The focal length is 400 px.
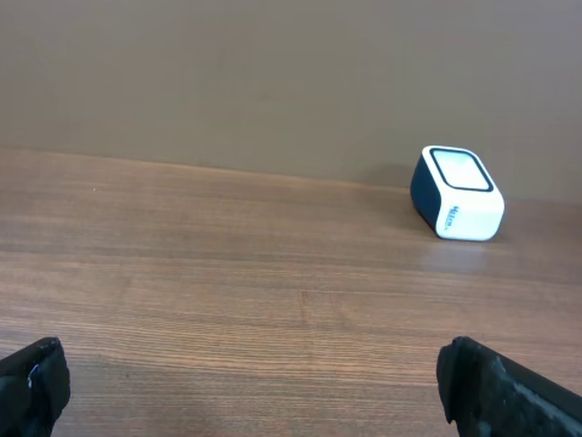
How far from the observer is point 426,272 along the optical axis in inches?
17.99

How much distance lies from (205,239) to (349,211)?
0.215 m

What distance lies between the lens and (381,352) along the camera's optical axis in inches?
13.31

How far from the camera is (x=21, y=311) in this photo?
303mm

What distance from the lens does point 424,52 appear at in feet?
1.844

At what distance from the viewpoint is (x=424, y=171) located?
21.93 inches

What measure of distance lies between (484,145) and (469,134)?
0.034m

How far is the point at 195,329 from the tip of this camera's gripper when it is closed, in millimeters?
246

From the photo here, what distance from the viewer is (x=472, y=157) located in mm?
577

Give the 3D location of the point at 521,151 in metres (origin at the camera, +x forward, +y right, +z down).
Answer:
(0.656, 0.368, -0.108)

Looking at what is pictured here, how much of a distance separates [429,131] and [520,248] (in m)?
0.211

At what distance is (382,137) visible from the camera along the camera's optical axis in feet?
2.030

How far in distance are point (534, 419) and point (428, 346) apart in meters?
0.305

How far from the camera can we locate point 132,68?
52.6cm

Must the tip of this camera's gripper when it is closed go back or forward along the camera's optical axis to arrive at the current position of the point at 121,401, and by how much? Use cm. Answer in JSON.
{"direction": "forward", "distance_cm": 16.0}

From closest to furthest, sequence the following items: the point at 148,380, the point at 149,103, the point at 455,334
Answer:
the point at 148,380, the point at 455,334, the point at 149,103

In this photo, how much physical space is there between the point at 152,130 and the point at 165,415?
16.99 inches

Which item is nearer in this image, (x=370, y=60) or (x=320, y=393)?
(x=320, y=393)

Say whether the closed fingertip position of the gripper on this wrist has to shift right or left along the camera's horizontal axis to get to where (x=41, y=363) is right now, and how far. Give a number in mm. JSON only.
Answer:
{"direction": "left", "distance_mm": 45}

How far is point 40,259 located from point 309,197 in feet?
1.157

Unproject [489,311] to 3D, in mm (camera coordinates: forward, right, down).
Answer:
(414, 200, 94)

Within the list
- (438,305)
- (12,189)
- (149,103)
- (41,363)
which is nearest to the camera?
(41,363)

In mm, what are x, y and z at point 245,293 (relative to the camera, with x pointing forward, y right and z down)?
(374, -44, 71)

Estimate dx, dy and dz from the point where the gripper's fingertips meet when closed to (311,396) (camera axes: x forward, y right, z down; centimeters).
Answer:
(19.3, 2.3, 9.5)

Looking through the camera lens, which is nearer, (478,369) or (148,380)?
(478,369)

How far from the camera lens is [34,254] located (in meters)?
0.366

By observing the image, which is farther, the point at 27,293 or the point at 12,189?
the point at 12,189
